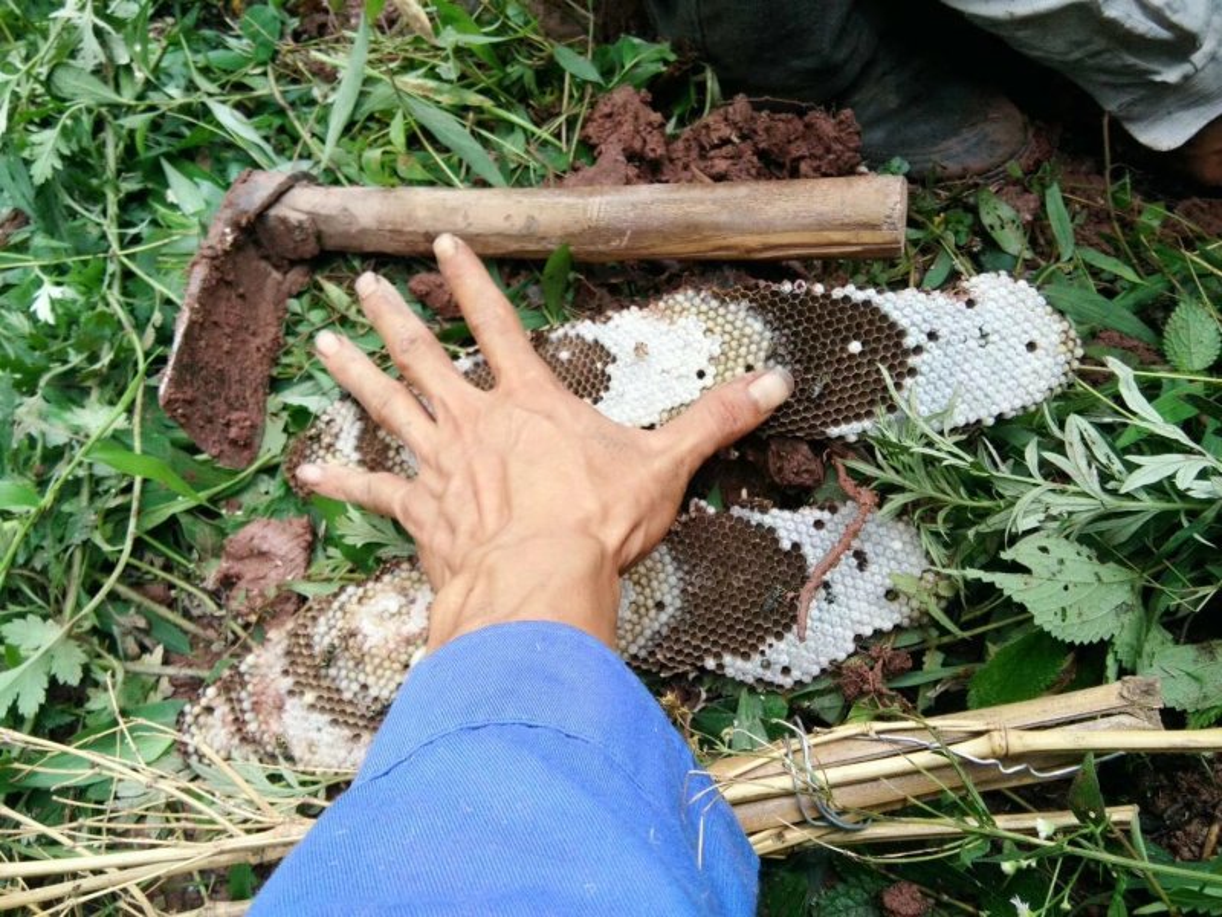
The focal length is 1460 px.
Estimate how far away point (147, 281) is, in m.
0.753
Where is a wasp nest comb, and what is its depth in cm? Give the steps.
Location: (796, 335)
Opposite edges: (295, 445), (1071, 329)
Apparent span = √((1071 - 295)² + (445 - 329)²) = 785 px
True span ≈ 35.0 cm
Depth = focal length × true span / apparent span = 1460 × 35.0 / 785 = 65.1 cm
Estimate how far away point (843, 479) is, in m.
0.644
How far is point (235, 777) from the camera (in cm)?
65.0
